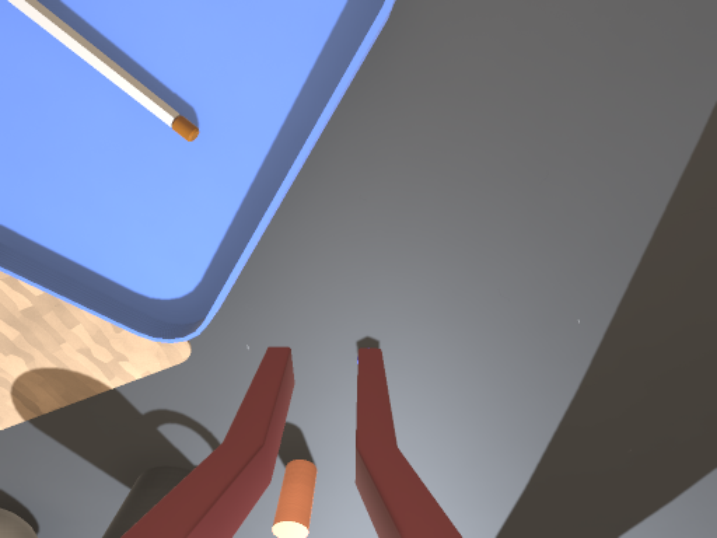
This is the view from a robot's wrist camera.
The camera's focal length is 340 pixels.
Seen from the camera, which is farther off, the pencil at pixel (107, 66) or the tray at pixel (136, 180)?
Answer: The tray.
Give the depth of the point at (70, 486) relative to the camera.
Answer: Around 331 mm.
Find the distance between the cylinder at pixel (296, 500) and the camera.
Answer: Around 271 mm.
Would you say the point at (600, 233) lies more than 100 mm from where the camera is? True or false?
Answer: True.
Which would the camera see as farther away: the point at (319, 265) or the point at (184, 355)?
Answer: The point at (184, 355).
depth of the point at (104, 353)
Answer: Around 249 mm.
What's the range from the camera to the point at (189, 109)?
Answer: Around 169 mm.
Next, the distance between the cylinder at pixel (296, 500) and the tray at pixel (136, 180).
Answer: Around 260 mm.
